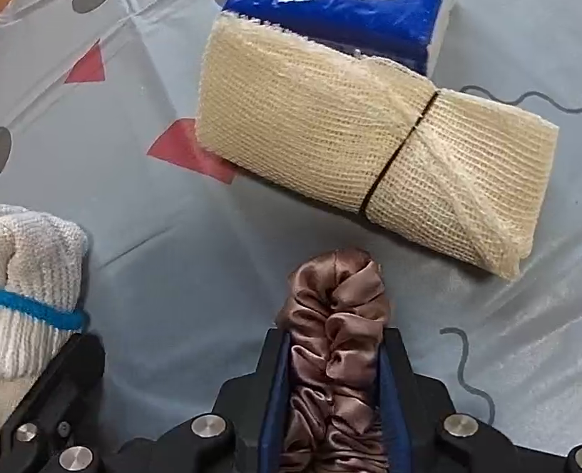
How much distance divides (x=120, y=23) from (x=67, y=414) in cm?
17.1

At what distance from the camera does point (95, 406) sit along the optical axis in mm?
141

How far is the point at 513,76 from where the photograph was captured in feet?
0.43

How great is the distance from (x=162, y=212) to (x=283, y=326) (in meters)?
0.06

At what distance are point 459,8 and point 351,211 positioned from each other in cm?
9.4

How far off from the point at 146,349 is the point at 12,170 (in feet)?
0.38

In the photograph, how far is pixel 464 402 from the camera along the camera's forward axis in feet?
0.37

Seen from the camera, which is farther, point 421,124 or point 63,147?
point 63,147

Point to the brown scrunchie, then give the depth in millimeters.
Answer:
(332, 369), 108 millimeters

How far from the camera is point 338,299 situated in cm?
11.8

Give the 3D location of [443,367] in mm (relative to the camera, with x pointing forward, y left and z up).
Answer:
(116, -43, -38)

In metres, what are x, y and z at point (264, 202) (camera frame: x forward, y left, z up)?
(0.143, 0.009, 0.011)

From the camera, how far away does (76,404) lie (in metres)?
0.12

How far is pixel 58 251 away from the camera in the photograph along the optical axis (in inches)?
5.28

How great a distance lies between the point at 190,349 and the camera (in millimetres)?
137

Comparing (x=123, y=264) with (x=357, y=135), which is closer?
(x=357, y=135)

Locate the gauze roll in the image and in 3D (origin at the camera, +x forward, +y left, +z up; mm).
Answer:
[368,148], at (117, -21, 24)

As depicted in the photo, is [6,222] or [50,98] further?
[50,98]

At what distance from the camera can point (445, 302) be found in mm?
121
